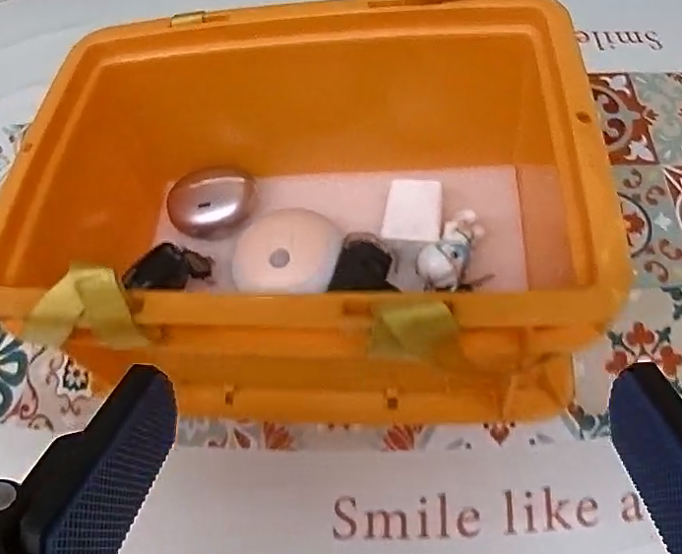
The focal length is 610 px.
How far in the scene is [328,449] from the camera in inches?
13.43

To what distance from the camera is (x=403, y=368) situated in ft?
0.968

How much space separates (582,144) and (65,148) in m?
0.268

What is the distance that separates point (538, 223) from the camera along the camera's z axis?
0.319 meters

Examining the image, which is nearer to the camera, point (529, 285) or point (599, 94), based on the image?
point (529, 285)

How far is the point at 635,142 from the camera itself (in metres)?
0.408

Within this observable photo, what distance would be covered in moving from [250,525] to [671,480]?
0.280 metres

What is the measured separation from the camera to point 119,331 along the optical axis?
9.21 inches

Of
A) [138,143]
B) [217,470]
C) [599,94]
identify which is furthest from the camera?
[599,94]

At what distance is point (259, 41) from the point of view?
32.4cm

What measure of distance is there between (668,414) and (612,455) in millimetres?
246

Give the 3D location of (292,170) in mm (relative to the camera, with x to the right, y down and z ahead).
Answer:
(-34, -73, 418)

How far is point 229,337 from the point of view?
0.817 feet

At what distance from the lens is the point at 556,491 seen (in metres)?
0.306

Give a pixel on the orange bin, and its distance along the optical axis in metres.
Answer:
(305,81), 0.345 metres

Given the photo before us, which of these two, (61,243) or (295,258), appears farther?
(295,258)

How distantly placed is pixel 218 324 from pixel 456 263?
15.8 centimetres

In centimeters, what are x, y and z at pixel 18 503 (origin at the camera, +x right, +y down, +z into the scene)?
(-5.2, 3.7, 8.3)
